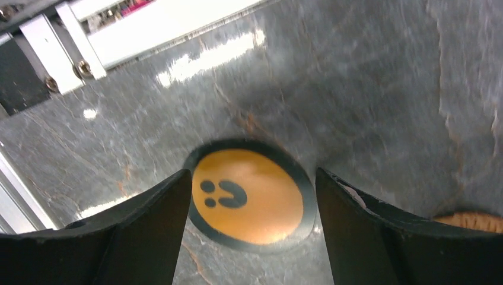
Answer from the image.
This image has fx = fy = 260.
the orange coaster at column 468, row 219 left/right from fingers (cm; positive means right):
+12.2
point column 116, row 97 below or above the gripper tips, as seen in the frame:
above
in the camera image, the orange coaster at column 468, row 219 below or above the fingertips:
below
